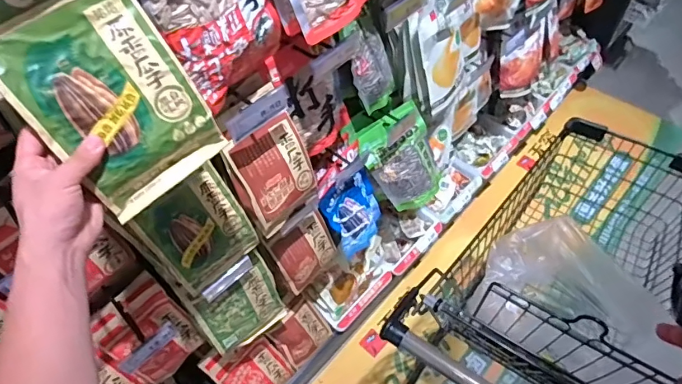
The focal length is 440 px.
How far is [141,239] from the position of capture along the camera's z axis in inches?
25.89

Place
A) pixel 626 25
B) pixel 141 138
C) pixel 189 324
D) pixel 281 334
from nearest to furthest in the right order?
pixel 141 138 → pixel 189 324 → pixel 281 334 → pixel 626 25

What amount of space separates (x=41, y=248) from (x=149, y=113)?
15.3 centimetres

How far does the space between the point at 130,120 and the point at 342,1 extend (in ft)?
1.16

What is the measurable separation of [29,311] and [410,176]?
0.89 m

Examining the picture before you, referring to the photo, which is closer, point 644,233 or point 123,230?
point 123,230

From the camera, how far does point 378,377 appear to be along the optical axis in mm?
1413

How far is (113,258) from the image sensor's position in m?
0.74

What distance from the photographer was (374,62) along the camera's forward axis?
0.94 metres

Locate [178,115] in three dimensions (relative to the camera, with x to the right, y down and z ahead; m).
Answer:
(-0.164, -0.077, 0.449)

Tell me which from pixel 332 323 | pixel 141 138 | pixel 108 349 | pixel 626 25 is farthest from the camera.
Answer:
pixel 626 25

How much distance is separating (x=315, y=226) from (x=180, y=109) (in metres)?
0.59

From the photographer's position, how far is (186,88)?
1.472 feet

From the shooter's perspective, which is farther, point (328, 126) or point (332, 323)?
point (332, 323)

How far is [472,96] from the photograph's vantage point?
1.39m

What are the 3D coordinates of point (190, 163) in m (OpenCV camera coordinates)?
(-0.167, -0.031, 0.495)

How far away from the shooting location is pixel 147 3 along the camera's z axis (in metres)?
0.47

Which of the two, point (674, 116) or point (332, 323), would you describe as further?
point (674, 116)

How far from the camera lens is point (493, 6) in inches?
46.44

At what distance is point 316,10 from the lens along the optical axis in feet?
2.03

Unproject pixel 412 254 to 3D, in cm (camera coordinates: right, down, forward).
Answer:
(23.4, 20.6, 145.0)

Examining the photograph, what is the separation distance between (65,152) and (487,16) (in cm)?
111.7

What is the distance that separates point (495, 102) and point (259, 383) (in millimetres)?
1308
